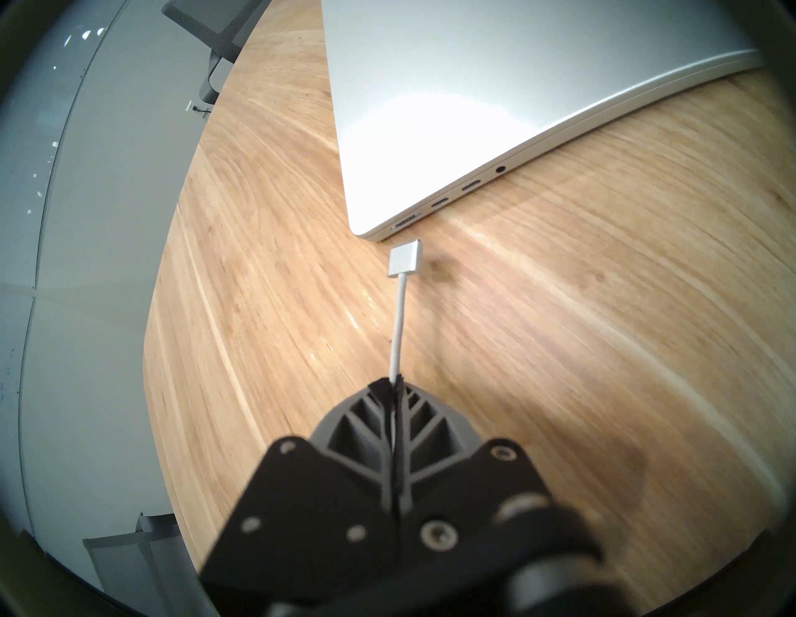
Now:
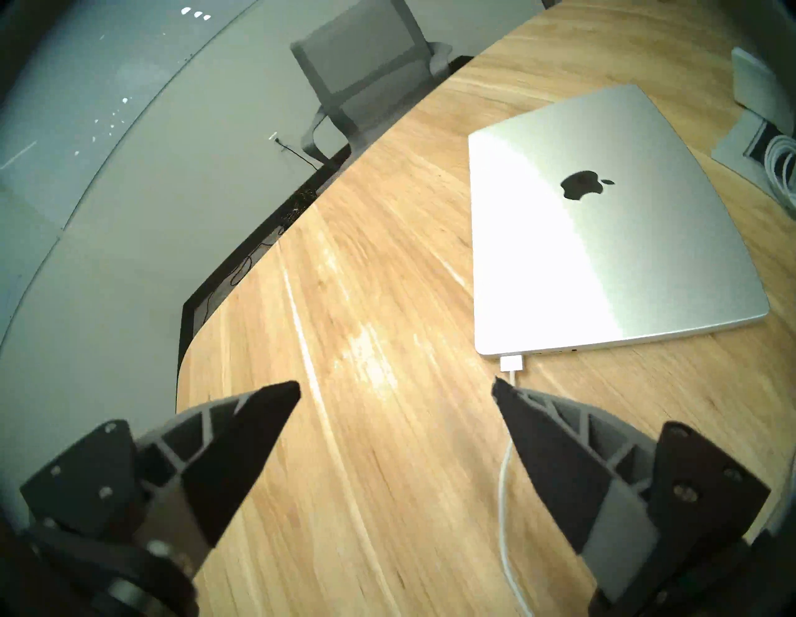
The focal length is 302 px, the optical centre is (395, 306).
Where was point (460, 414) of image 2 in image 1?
[361, 334]
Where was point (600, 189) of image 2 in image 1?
out of view
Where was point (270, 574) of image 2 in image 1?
hidden
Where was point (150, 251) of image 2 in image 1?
[120, 270]
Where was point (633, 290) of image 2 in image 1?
[567, 32]
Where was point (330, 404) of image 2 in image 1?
[239, 368]
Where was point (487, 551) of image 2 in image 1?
hidden
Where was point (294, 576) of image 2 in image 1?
hidden
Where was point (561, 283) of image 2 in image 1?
[448, 71]
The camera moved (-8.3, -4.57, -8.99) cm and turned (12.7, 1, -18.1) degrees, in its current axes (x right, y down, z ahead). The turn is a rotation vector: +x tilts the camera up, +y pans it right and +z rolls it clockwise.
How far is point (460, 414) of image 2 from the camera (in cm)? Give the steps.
In image 1: (361, 334)
Lens distortion: small
Without the rotation = (361, 334) rotated by (-12.7, -1, 18.1) degrees = (336, 389)
Disparity in x = 336 - 460 = -124 px
Pixels from centre = 336 - 395 = -59 px
Depth = (focal length * move right - pixels from centre * move ahead) / disparity = (302 * (-8.3) - (-59) * (-8.99)) / (-124) = (-2506.6 - 530.41) / (-124) = -3037.01 / (-124) = 24.5 cm
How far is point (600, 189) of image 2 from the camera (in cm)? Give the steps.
In image 1: out of view, so can't triangulate
Depth by eye ≈ 25.0 cm
